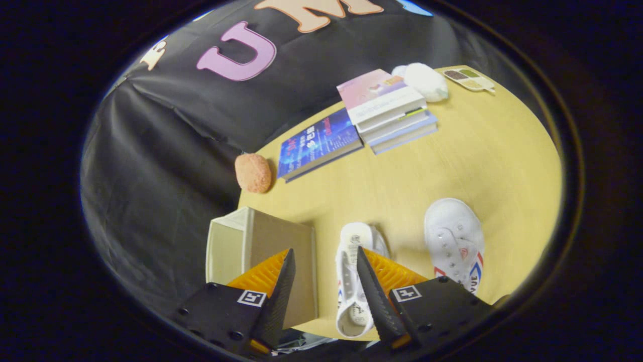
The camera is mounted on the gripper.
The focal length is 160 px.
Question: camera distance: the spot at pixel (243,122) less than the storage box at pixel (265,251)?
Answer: nope

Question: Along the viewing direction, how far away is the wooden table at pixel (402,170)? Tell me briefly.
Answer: Maybe 28.8 cm.

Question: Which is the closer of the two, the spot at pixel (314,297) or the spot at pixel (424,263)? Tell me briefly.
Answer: Going with the spot at pixel (424,263).

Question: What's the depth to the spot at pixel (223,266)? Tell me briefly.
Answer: It's 28.6 cm away.

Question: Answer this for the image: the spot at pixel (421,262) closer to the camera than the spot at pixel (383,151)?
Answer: yep

